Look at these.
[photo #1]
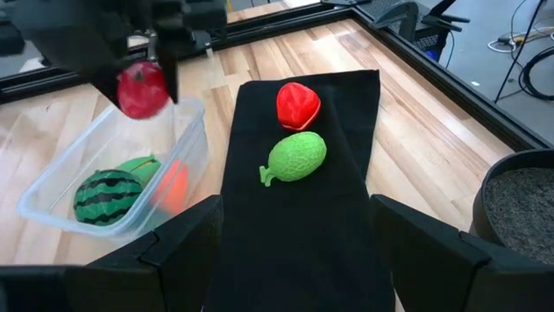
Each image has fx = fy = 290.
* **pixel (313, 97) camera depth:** 37 cm
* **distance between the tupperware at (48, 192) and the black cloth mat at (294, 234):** 24 cm
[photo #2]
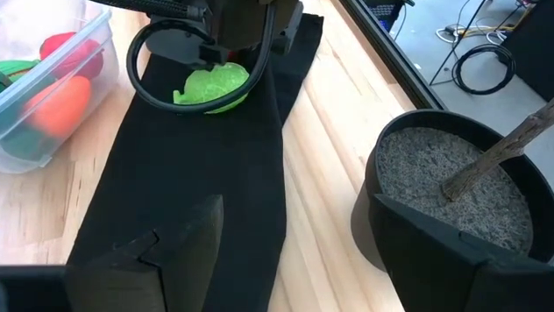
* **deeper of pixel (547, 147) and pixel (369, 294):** Pixel (547, 147)
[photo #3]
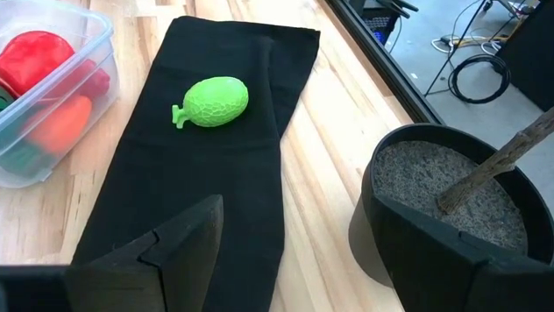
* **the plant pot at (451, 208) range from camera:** 19 cm
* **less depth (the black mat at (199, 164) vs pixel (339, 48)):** The black mat at (199, 164)
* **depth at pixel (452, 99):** 170 cm
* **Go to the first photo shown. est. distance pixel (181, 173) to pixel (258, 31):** 40 cm
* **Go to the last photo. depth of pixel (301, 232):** 26 cm
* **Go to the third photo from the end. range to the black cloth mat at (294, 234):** 28 cm
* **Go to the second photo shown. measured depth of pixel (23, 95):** 20 cm
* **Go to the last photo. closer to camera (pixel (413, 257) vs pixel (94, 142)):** Pixel (413, 257)
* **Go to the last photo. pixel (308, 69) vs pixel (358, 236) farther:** Pixel (308, 69)
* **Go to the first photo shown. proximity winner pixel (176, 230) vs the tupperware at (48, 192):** Pixel (176, 230)
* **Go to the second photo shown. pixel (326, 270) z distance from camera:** 23 cm
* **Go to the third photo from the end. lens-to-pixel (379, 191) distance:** 31 cm
